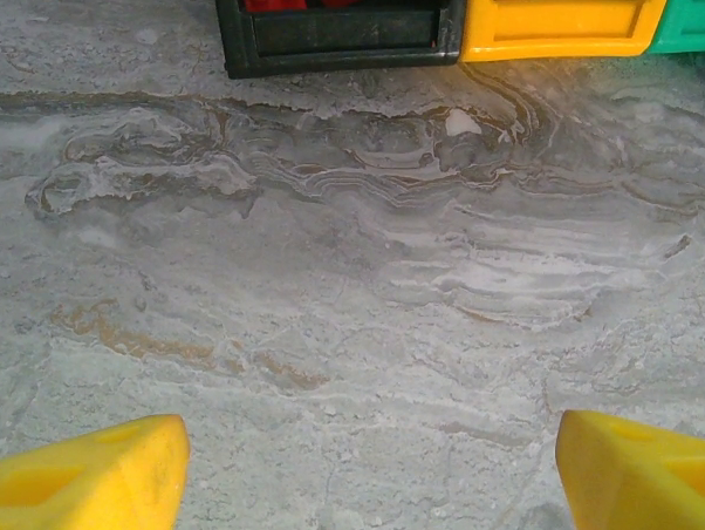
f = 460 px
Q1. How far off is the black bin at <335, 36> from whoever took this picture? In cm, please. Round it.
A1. 22 cm or so.

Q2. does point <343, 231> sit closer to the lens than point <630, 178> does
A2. Yes.

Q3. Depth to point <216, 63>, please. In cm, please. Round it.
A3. 25 cm or so.

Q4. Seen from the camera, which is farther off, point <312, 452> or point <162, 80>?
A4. Point <162, 80> sits farther back.

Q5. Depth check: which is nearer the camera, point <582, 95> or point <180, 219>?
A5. Going with point <180, 219>.

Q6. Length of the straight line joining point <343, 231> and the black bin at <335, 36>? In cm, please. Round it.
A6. Roughly 9 cm.

